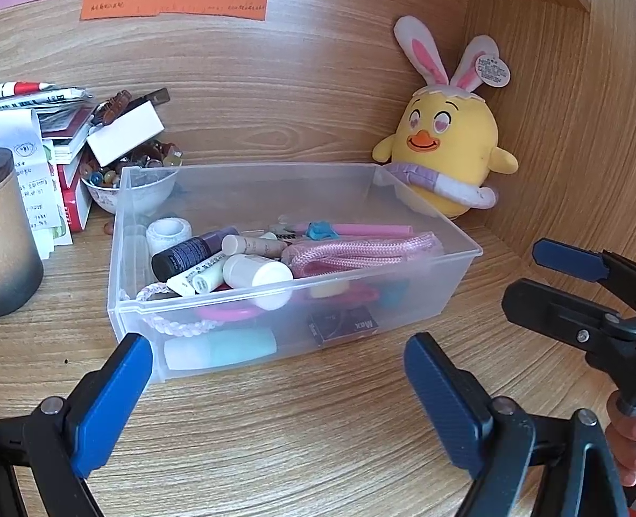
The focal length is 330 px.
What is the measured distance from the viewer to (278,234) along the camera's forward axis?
323 millimetres

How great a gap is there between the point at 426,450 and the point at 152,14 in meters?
0.455

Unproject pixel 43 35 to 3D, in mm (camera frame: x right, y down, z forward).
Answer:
(-280, -237, 196)

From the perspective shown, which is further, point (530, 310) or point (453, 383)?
point (530, 310)

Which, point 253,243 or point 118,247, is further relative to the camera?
point 253,243

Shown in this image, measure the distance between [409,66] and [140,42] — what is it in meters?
0.363

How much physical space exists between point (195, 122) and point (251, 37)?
0.400 feet

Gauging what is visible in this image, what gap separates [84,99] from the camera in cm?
21.6

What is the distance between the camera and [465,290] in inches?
12.72

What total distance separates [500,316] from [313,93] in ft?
1.122

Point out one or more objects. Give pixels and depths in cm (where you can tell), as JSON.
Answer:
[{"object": "clear plastic bin", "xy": [225, 199]}, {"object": "teal bottle", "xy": [219, 352], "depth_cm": 18.1}, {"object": "yellow plush chick", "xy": [445, 145], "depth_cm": 35.9}, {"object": "wooden desk", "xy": [278, 462], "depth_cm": 15.9}]

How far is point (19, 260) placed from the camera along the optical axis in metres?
0.172

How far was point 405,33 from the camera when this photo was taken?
361 millimetres

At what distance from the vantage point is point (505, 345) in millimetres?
268

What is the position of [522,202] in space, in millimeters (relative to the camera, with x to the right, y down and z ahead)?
(286, -74, 391)

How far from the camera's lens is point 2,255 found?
15.3cm

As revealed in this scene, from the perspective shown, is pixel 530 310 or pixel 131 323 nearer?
pixel 530 310

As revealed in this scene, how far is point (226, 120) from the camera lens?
36.2 cm
